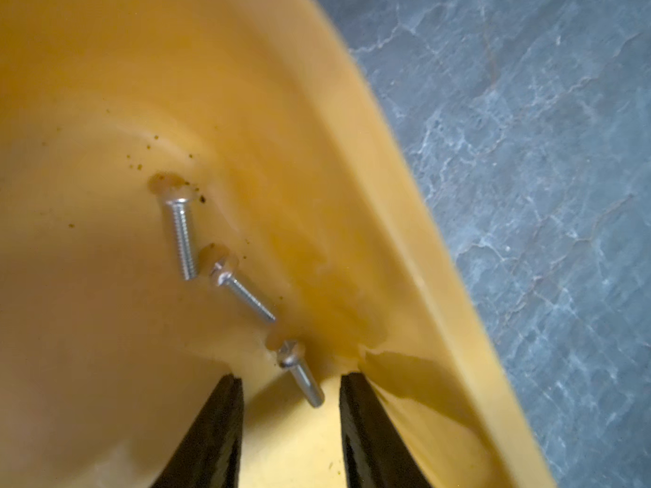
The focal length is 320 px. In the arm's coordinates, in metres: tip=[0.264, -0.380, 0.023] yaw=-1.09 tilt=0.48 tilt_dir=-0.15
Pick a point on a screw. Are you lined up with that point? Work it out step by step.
Screw: at (290, 355)
Spot straight below the gripper: (278, 383)
Offset right in the image ~ 0.003 m
Offset up in the image ~ 0.010 m
Image right, in the arm's axes = (cos(yaw), sin(yaw)) = (cos(-1.09), sin(-1.09)) = (0.462, -0.887)
Image up, in the arm's axes = (-sin(yaw), cos(yaw)) = (0.887, 0.462)
Move = offset right * image right + offset up * image up = 0.003 * (0.462, -0.887) + 0.010 * (0.887, 0.462) = (0.010, 0.002) m
Goal = tip + move = (0.264, -0.380) + (0.010, 0.002) = (0.274, -0.378) m
Length of the move = sqrt(0.010**2 + 0.002**2) = 0.010 m
Lined up (within 0.02 m)? 0.010 < 0.02, so yes
